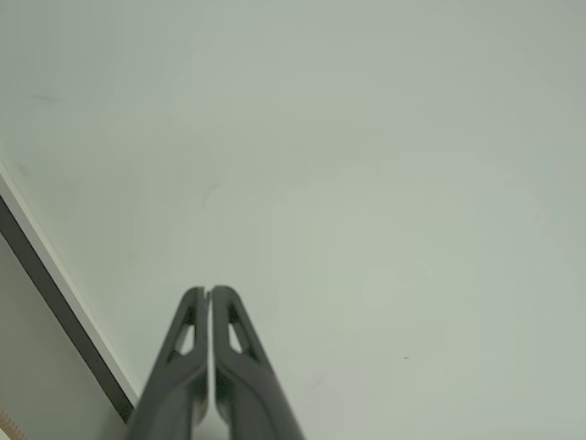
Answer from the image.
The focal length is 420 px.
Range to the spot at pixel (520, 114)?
0.612 meters
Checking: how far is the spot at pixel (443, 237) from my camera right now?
0.679 meters
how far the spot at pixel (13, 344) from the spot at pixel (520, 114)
0.800 meters
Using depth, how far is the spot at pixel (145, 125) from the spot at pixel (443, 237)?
0.470 meters
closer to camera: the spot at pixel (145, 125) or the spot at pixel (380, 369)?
The spot at pixel (145, 125)
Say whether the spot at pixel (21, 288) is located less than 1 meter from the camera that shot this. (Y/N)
Y
